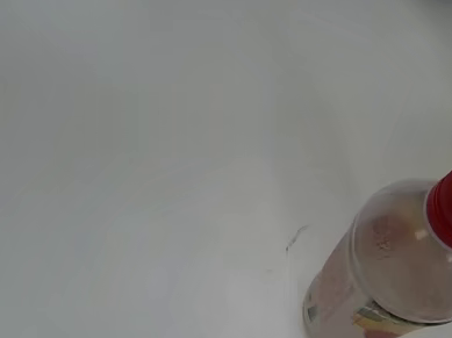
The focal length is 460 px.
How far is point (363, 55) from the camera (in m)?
0.43
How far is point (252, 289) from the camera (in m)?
0.33
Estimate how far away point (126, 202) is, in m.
0.34
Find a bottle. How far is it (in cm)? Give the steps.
Position in the image: (407, 257)
Edge pixels: (393, 183), (448, 320)
Size in the image = √((448 − 393)² + (320 − 183)²) = 148 px
Real size ≈ 6.4 cm
Distance from the camera = focal length × real size ÷ size in the image = 460 × 6.4 ÷ 148 = 19.9 cm
